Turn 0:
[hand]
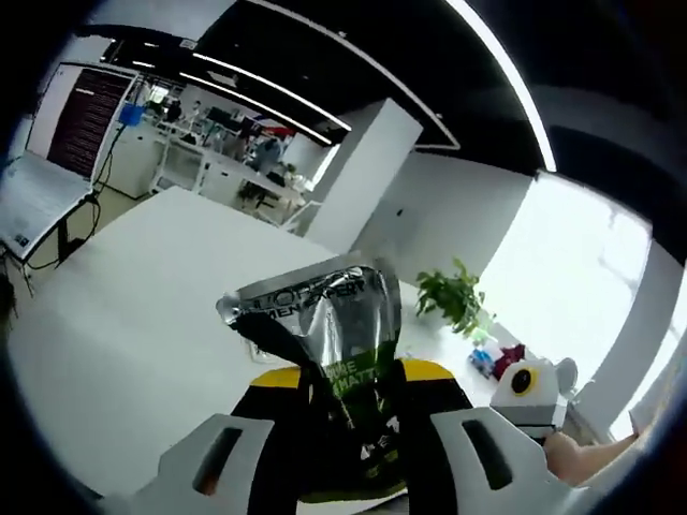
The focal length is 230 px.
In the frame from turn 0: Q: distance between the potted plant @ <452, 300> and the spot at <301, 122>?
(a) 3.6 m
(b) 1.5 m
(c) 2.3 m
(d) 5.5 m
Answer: (d)
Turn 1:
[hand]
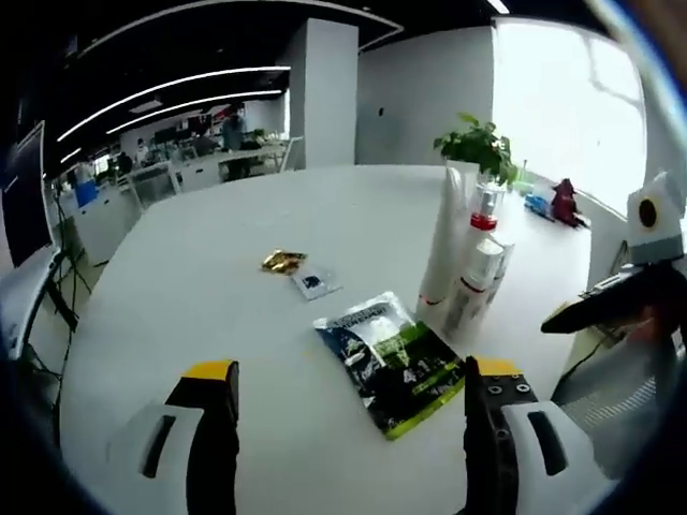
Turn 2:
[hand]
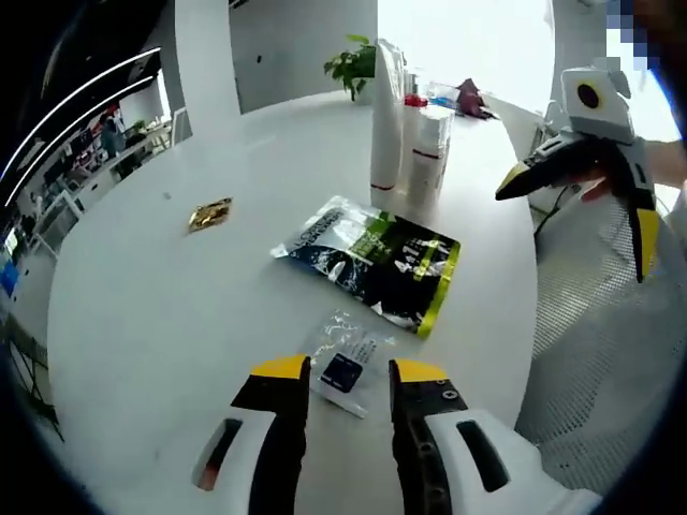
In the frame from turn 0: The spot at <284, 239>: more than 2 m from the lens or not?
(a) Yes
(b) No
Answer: (b)
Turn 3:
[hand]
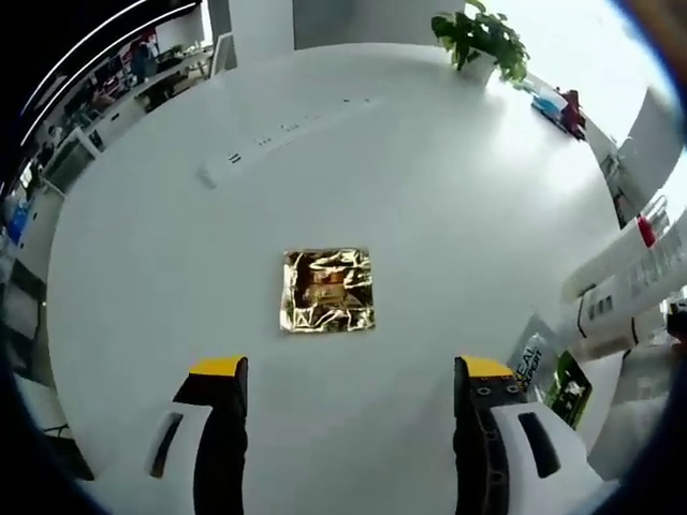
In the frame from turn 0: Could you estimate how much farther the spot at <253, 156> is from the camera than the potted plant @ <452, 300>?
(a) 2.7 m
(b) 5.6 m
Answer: (a)
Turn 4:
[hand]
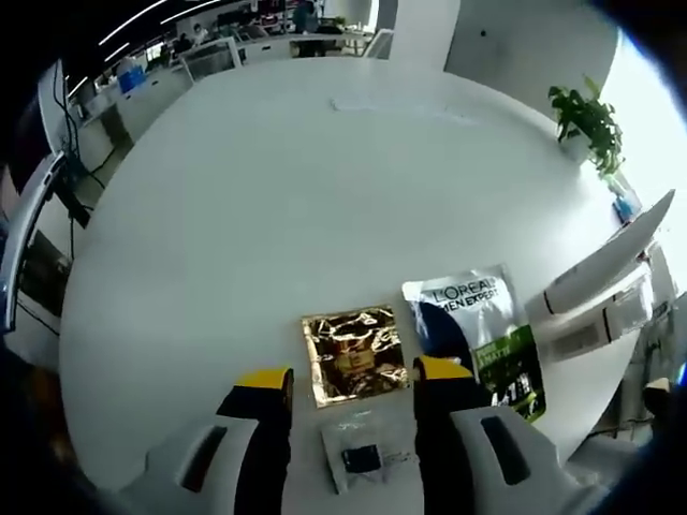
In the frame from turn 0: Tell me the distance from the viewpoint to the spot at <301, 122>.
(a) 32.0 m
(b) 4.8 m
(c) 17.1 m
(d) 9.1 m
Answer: (b)
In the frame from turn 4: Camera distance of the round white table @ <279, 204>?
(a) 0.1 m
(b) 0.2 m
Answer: (b)
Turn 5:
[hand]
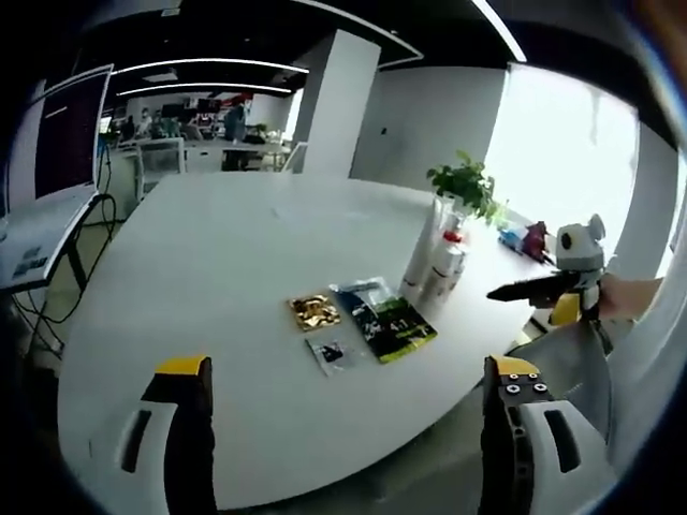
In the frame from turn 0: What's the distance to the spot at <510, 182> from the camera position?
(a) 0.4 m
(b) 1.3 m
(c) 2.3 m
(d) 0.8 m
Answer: (c)
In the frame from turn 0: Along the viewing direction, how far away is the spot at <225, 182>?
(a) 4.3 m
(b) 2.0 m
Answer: (b)
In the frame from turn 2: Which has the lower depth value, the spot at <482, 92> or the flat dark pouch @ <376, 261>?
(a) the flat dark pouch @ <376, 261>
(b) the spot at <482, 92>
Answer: (a)
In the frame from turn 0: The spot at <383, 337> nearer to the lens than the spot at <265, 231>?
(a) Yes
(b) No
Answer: (a)
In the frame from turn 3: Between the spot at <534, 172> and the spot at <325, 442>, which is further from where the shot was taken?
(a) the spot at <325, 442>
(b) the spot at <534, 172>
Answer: (b)
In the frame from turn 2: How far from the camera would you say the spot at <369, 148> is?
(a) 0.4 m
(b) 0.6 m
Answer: (a)
